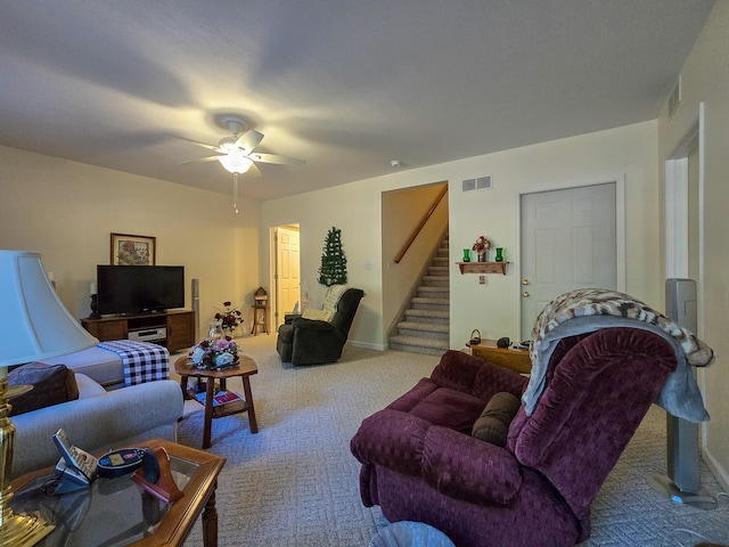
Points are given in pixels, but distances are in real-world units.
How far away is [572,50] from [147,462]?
3.04 metres

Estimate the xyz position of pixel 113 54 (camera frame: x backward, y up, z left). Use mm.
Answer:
(-2086, 1378, 1579)

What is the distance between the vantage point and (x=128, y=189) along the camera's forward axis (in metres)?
4.60

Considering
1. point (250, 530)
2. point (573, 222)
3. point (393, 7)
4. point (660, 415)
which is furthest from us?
point (573, 222)

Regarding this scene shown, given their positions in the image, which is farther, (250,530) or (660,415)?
(660,415)

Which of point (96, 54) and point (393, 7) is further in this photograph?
point (96, 54)

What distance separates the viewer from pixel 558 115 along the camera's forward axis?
3.01 metres

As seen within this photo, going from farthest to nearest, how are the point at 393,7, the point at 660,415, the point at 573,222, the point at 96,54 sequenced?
the point at 573,222 > the point at 660,415 > the point at 96,54 > the point at 393,7

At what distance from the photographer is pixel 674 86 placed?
250cm

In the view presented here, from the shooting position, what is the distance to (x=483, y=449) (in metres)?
1.16

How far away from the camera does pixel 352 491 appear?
5.74ft

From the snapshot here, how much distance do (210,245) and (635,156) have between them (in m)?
5.79

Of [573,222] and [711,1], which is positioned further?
[573,222]

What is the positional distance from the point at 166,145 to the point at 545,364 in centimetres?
405

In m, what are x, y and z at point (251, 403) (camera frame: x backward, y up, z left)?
(-2.38, -0.94, 0.81)

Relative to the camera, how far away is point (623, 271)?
3256 mm

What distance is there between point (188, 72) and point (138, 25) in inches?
16.7

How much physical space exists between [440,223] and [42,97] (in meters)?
5.56

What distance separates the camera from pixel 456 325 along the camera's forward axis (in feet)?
14.1

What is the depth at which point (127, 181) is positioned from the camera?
4590mm

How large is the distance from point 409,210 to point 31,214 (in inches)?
194

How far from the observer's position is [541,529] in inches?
43.6

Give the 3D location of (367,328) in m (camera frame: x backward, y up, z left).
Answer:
(-5.10, -0.85, -0.04)
